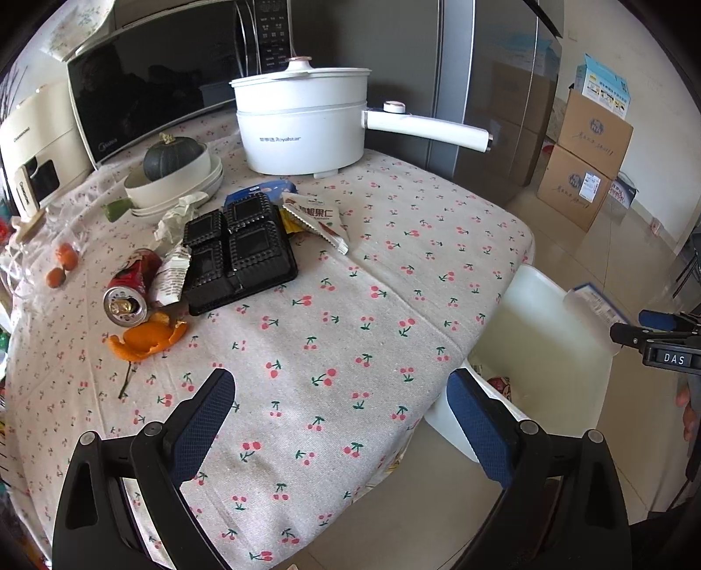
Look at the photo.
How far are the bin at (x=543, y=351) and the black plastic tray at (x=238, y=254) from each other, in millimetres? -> 488 millimetres
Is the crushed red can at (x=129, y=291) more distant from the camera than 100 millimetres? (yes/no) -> Yes
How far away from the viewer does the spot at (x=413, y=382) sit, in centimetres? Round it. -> 18 centimetres
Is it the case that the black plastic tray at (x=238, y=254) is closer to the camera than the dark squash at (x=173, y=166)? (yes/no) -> Yes
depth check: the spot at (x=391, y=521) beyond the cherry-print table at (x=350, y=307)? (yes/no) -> Yes
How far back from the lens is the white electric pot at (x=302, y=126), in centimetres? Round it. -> 33 centimetres
